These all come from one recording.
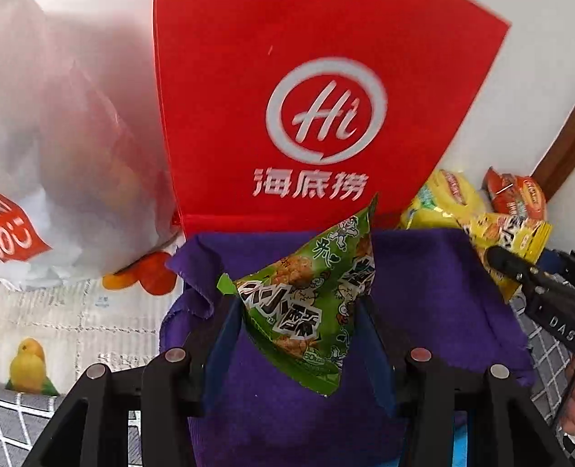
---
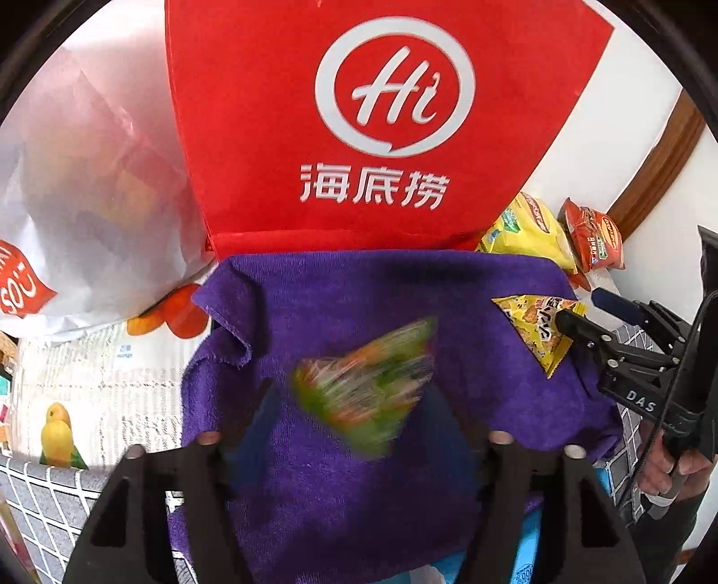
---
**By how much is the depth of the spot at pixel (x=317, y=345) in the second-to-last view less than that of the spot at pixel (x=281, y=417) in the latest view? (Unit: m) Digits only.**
0.048

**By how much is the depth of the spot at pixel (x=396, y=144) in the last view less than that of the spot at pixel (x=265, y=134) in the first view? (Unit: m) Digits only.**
0.052

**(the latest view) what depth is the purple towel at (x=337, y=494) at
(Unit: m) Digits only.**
0.139

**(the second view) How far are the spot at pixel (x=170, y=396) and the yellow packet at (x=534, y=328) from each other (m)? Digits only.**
0.292

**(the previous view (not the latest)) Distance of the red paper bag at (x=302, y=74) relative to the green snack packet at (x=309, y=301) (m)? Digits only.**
0.130

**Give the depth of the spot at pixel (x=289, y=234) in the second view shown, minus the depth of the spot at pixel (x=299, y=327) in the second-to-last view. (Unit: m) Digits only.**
0.071

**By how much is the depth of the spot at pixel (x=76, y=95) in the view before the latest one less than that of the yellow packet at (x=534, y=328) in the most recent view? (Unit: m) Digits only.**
0.068

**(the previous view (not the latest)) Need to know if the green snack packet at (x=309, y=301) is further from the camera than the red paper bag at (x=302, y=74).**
No.

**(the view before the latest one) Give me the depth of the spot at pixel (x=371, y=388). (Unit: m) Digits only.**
0.203

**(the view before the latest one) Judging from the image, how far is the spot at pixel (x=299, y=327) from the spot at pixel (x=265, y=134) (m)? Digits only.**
0.131

